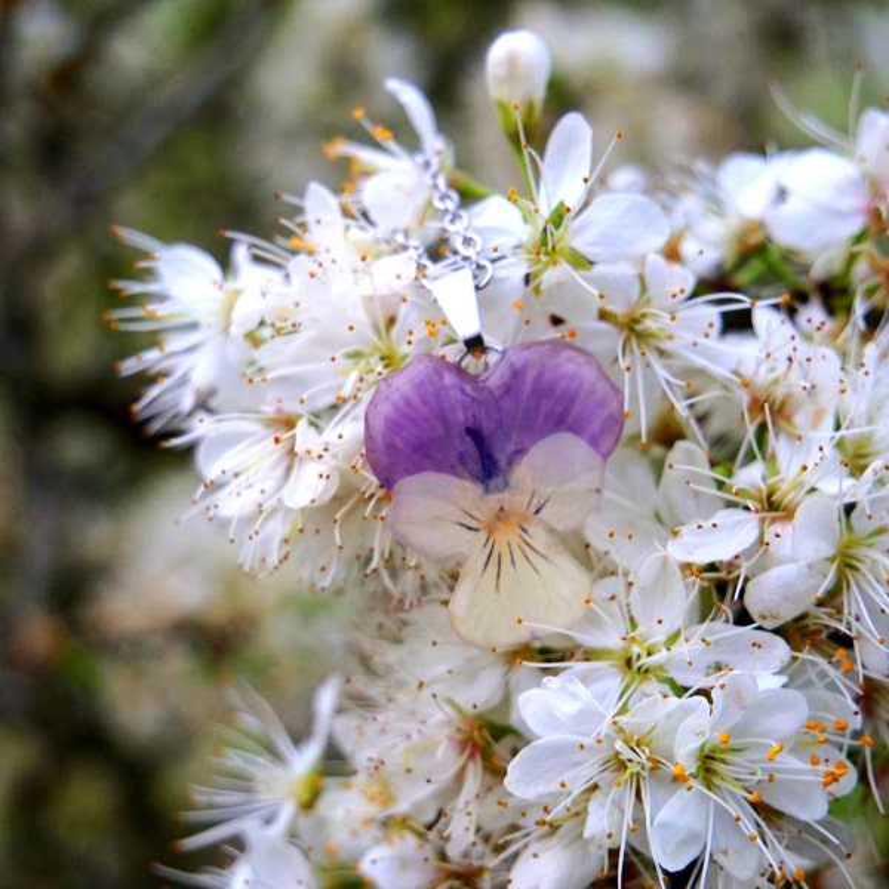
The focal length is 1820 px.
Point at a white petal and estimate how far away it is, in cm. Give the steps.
Pixel: (517, 588)
Opposite edges: (451, 615), (580, 565)
Size in the image = √((580 − 451)² + (615 − 565)²) = 138 px
Actual size ≈ 1.0 cm
Depth = focal length × actual size / size in the image = 1820 × 1.0 / 138 = 13.2 cm
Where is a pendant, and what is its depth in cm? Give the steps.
Pixel: (498, 479)
Opposite edges: (489, 366), (513, 645)
Size in the image = √((513 − 489)² + (645 − 366)²) = 280 px
Actual size ≈ 2.1 cm
Depth = focal length × actual size / size in the image = 1820 × 2.1 / 280 = 13.7 cm
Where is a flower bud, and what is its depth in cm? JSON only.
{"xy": [517, 77], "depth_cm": 15.8}
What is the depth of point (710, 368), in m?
0.146
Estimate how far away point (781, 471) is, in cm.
14.3
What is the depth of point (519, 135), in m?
0.157
